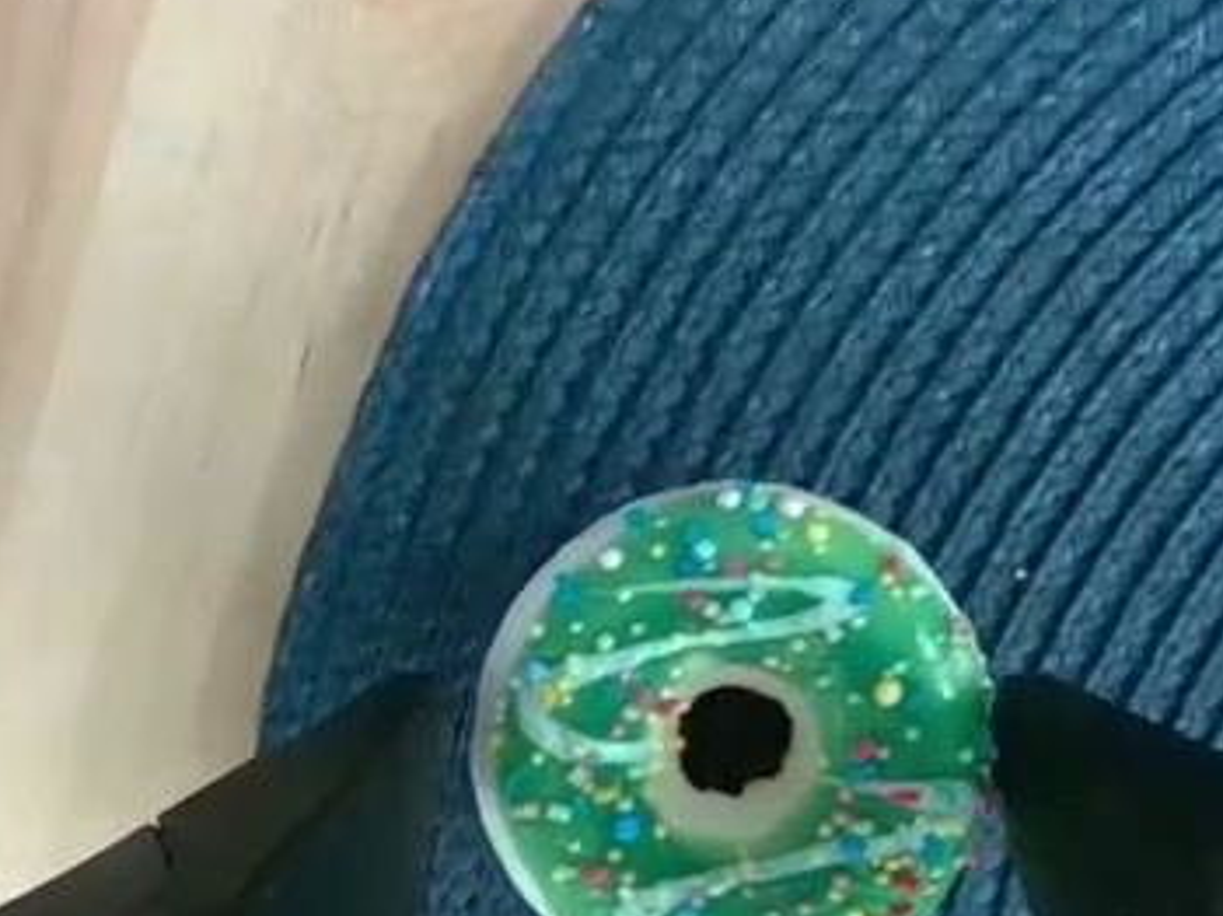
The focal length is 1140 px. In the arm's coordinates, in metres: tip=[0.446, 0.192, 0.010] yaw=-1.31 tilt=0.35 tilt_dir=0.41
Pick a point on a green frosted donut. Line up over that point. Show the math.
Green frosted donut: pixel (732, 742)
Going straight down, the gripper lands at: (739, 736)
Error right in the picture ≈ 0.000 m
Error up in the picture ≈ -0.001 m
Picture right, in the arm's axes = (cos(yaw), sin(yaw)) = (cos(-1.31), sin(-1.31)) = (0.258, -0.966)
Picture up, in the arm's axes = (-sin(yaw), cos(yaw)) = (0.966, 0.258)
Move = error right * picture right + error up * picture up = 0.000 * (0.258, -0.966) + (-0.001) * (0.966, 0.258) = (-0.001, 0.000) m
Target = tip + move = (0.446, 0.192) + (-0.001, 0.000) = (0.445, 0.192) m
Distance to move = sqrt((-0.001)^2 + 0.000^2) = 0.001 m
Already lined up (within 0.02 m)? 0.001 < 0.02, so yes
